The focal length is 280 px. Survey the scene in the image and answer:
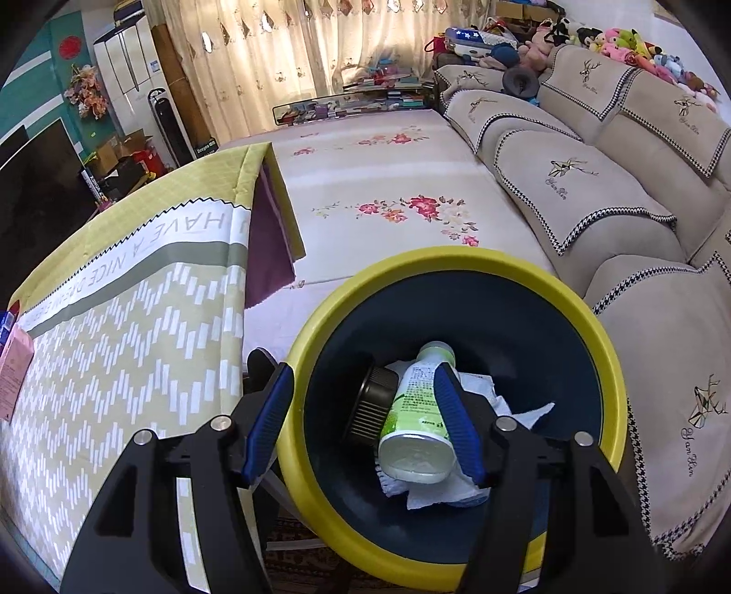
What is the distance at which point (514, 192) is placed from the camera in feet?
2.76

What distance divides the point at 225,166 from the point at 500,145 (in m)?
1.07

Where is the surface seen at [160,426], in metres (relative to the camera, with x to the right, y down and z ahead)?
(-0.100, 0.063, 0.101)

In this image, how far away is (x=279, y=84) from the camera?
1894 millimetres

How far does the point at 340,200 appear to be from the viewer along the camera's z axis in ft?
3.56

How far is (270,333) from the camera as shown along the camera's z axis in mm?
739

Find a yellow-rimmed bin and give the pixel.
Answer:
(608, 366)

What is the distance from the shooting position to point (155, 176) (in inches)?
63.18

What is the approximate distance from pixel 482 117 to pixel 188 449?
1.45 metres

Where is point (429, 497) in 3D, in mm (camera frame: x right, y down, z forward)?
(55, 163, 184)

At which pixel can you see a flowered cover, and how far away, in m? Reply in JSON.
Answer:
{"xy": [389, 183], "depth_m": 1.127}

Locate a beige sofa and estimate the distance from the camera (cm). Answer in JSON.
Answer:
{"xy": [594, 206], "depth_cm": 51.8}

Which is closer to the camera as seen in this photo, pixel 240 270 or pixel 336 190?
pixel 240 270

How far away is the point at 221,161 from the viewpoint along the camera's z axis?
244 mm

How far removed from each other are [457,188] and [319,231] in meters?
0.59

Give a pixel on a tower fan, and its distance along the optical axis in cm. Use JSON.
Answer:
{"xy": [172, 128], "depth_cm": 152.8}

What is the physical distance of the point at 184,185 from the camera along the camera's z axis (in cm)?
21.3

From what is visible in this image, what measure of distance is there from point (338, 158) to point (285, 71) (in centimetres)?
148.3

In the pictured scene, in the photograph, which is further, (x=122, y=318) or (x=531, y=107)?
(x=531, y=107)

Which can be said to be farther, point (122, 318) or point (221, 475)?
point (122, 318)

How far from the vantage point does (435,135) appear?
55.95 inches
